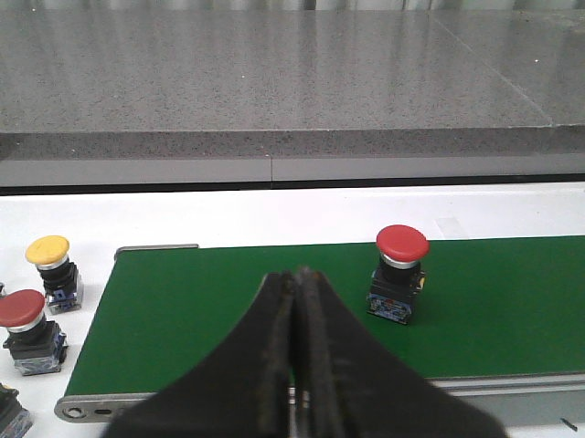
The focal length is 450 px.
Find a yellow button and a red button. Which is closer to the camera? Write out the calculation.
Yellow button: pixel (47, 250), depth ≈ 42.3 cm
Red button: pixel (400, 242), depth ≈ 34.0 cm
Comparison: 34.0 < 42.3
Closer to the camera: red button
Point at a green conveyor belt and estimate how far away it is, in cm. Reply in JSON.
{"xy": [500, 305], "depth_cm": 37.9}
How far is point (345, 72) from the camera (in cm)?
75.5
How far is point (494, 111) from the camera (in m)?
0.63
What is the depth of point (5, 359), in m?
0.41
